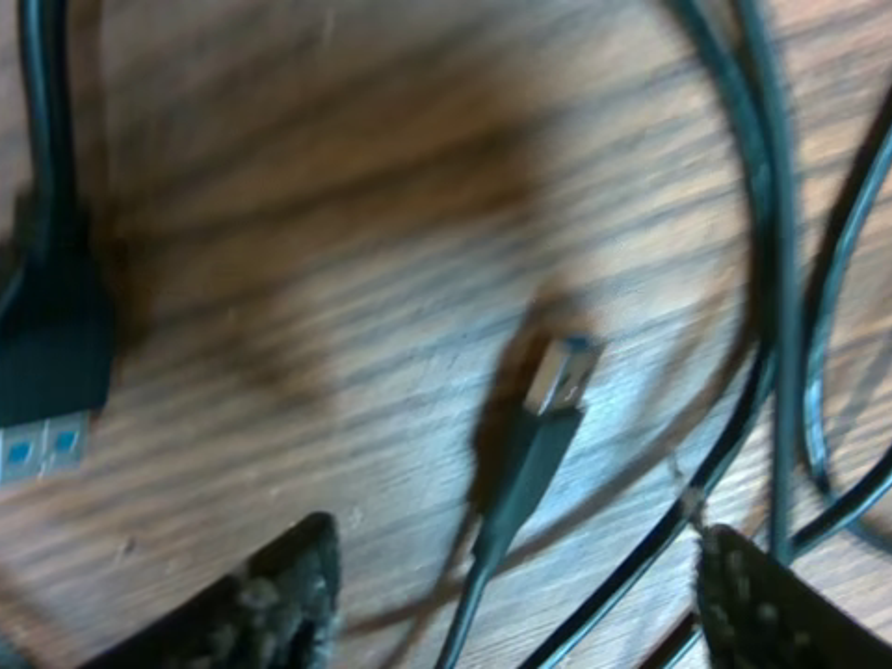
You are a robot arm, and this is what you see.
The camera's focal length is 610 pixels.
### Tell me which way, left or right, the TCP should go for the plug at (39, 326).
Left!

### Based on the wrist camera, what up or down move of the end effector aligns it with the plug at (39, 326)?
A correction of 3.6 centimeters up.

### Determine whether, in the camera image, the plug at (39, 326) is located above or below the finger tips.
In the camera image, the plug at (39, 326) is above the finger tips.

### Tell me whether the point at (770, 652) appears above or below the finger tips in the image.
The point at (770, 652) appears below the finger tips in the image.

